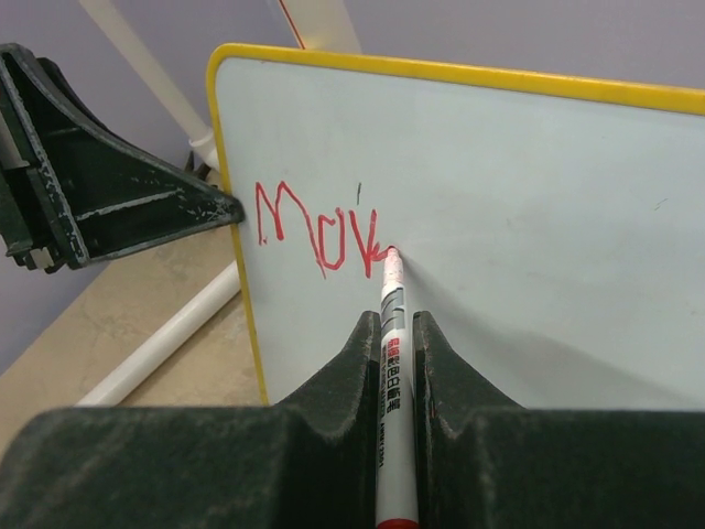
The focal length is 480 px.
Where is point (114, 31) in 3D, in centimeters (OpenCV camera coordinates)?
(-23.2, -22.8, 49.5)

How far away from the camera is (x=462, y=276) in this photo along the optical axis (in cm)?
19.0

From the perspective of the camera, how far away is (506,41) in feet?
1.636

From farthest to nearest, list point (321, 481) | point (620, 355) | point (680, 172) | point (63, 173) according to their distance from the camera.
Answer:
point (63, 173)
point (620, 355)
point (680, 172)
point (321, 481)

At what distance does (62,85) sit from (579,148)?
0.811 feet

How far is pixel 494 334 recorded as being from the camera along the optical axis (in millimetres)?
189

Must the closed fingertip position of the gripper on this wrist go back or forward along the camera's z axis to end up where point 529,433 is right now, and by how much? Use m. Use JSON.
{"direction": "back", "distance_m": 0.115}

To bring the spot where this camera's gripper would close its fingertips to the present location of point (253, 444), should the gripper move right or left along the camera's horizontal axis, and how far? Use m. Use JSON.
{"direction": "left", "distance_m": 0.021}

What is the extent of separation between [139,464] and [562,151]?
0.147 metres

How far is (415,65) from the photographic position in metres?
0.173

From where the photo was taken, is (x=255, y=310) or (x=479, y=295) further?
(x=255, y=310)

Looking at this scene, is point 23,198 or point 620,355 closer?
point 620,355

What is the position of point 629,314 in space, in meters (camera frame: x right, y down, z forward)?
(0.091, 0.017, 0.148)

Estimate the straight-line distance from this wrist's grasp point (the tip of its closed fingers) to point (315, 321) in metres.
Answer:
0.132

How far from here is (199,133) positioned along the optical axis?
0.593 meters

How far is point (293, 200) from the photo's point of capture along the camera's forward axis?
0.247 metres

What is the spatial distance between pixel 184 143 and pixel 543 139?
1.945 ft

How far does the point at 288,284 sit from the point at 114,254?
0.088 m

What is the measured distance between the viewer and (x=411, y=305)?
21.6 cm

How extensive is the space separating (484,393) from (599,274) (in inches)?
3.67

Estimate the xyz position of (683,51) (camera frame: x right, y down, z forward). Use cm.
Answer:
(29.2, -18.9, 39.1)

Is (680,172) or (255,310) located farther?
(255,310)

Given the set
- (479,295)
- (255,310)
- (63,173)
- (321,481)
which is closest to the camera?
(321,481)

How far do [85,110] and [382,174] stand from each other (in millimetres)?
153

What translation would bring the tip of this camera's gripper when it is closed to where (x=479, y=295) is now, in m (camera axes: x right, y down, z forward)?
(0.037, -0.016, 0.040)

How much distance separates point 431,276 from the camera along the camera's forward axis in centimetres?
20.1

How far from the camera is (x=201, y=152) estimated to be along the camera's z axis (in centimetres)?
60.5
